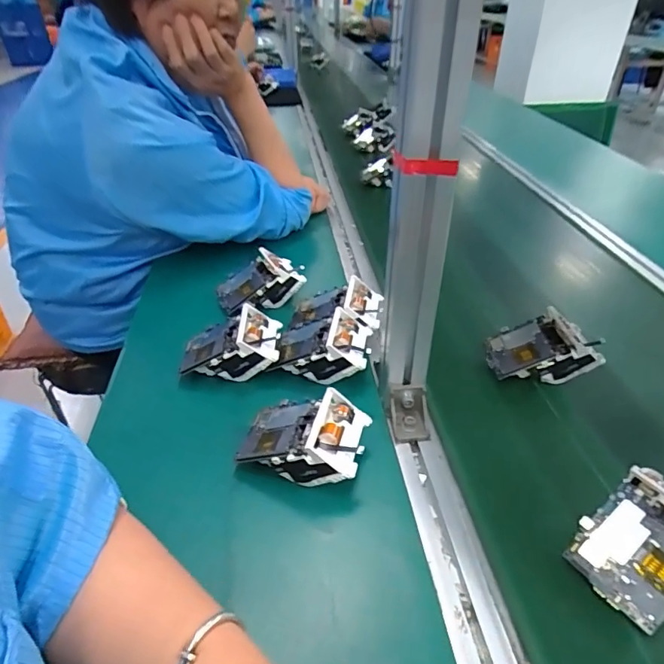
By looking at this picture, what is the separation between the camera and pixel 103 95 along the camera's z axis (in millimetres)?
624

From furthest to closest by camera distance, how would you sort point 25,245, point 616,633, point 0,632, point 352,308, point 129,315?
point 129,315, point 25,245, point 352,308, point 616,633, point 0,632

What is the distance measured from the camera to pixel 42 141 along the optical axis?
67.9 cm

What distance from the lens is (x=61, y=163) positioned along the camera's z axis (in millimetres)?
680

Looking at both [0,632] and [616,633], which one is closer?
[0,632]

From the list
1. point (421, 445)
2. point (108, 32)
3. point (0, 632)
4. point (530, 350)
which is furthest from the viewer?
point (108, 32)

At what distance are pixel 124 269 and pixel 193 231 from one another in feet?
0.490

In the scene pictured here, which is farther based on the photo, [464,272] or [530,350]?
[464,272]

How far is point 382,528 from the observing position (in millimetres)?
396

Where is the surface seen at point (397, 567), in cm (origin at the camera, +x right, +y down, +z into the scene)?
(5.3, 19.0, 38.2)

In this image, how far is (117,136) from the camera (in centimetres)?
63.5

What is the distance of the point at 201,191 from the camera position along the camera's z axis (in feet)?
2.303

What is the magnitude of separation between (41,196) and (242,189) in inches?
11.90

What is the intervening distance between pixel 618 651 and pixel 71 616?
35.5 cm

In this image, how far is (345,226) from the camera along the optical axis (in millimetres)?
923

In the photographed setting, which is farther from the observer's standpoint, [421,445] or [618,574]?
[421,445]

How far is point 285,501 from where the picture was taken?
1.381 feet

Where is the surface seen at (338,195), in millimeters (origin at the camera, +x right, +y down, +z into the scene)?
(15, -312, 1079)

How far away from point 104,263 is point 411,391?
565mm

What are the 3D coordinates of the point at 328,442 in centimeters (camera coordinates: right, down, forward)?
(-0.3, 9.7, 41.7)

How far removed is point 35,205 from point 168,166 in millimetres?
239

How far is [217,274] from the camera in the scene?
0.712m

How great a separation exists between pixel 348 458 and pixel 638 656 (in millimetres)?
241
